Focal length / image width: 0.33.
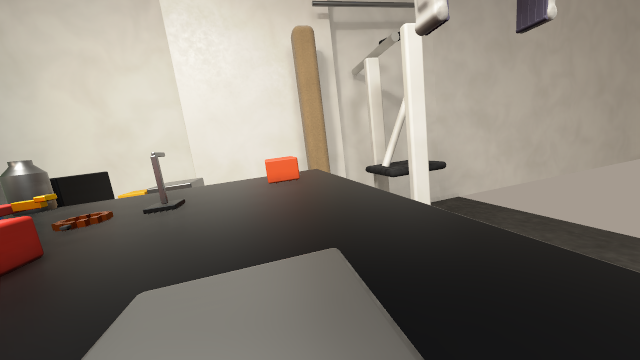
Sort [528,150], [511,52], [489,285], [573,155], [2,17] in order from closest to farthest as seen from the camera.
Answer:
[489,285]
[2,17]
[511,52]
[528,150]
[573,155]

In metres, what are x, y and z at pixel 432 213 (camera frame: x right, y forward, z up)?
(0.194, 0.394, -0.058)

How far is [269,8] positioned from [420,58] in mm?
1543

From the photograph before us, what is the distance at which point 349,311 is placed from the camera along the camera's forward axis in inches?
4.88

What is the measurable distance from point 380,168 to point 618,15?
4871 mm

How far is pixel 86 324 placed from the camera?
0.715 feet

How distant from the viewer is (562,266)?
0.215 meters

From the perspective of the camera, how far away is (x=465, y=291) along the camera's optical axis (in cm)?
19.9

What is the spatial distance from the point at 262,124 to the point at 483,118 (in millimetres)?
2851

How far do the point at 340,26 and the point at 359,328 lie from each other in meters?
2.891

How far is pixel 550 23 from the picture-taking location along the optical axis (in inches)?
122.28

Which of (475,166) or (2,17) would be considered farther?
(475,166)

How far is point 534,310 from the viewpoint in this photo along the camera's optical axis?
170 mm

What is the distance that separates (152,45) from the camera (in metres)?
2.056

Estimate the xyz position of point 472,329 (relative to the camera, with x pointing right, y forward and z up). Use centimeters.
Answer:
(10.7, 16.1, -10.5)

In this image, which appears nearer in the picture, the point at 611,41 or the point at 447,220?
the point at 447,220

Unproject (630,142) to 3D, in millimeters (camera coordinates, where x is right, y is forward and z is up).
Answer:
(5166, 3804, 624)

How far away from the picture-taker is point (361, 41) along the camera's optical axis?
2.510 metres

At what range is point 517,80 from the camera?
3.087 metres

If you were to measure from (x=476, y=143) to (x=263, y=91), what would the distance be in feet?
9.143

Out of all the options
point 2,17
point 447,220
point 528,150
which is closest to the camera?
point 447,220

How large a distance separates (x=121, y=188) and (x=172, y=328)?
2.670 meters

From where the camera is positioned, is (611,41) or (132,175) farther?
(611,41)
